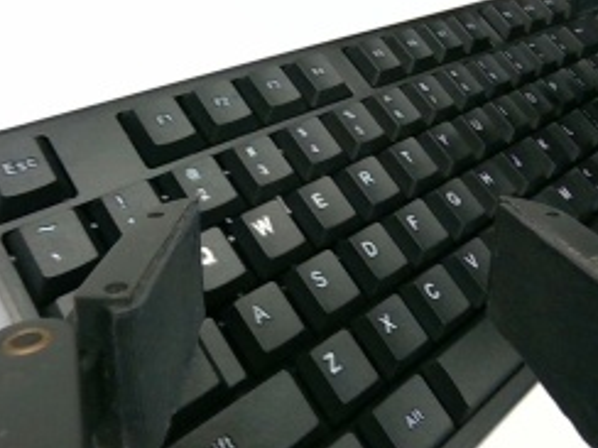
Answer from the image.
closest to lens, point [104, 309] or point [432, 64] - point [104, 309]
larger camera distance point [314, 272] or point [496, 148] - point [496, 148]
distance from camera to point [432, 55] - 19.7 cm
